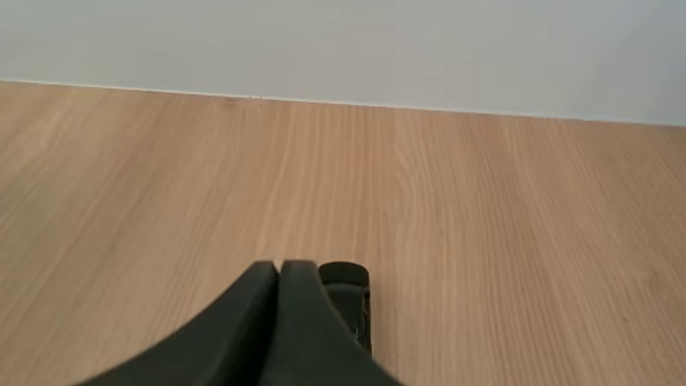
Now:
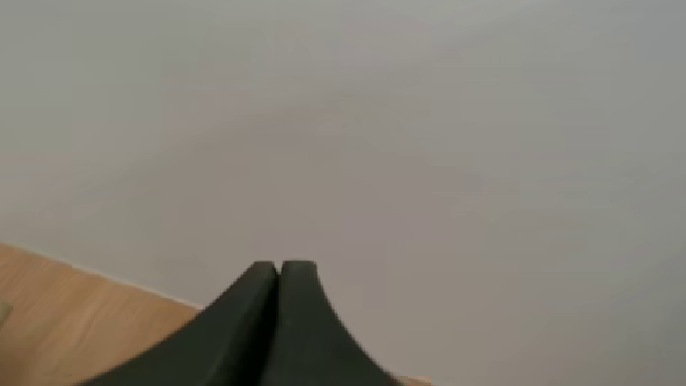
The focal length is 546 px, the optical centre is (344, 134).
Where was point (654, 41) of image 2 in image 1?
out of view
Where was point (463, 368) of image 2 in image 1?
[520, 83]
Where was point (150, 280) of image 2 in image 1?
[122, 73]
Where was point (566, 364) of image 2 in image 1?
[647, 43]
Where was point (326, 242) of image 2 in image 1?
out of view
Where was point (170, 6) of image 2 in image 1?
out of view
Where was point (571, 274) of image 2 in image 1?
out of view
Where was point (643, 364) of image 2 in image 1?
out of view
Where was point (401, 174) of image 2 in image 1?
out of view
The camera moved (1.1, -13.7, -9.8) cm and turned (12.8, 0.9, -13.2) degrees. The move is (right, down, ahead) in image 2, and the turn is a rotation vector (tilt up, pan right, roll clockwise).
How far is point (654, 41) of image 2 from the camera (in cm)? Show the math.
Same point in image 1: out of view, so can't triangulate
Estimated depth: about 38.9 cm
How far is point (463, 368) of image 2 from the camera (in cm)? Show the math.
Same point in image 1: (520, 83)
Lens distortion: small
Without the rotation = (520, 83) rotated by (-12.8, -0.9, 13.2) degrees = (506, 246)
Disparity in y = 246 - 368 = -122 px
Pixels from centre = 246 - 134 = 112 px
Depth = (focal length * move down - pixels from centre * move ahead) / disparity = (546 * (-13.7) - 112 * (-9.8)) / (-122) = (-7480.2 - (-1097.6)) / (-122) = -6382.6 / (-122) = 52.3 cm
